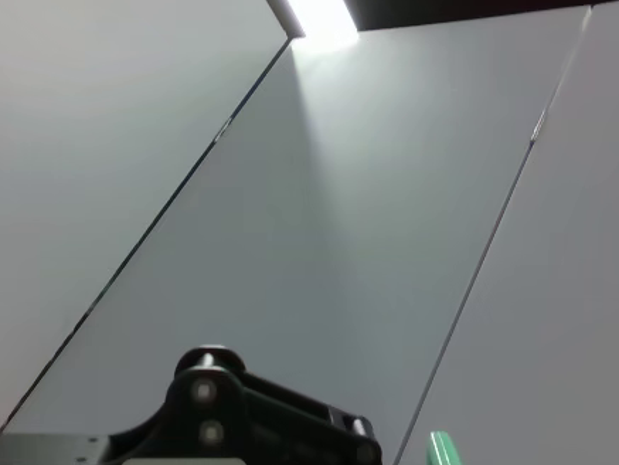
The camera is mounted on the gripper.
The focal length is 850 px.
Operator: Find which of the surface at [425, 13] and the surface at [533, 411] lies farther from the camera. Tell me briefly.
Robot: Looks like the surface at [425, 13].
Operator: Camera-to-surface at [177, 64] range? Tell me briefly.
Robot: Its depth is about 103.2 centimeters.
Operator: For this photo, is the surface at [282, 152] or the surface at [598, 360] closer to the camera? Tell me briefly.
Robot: Should be the surface at [598, 360].
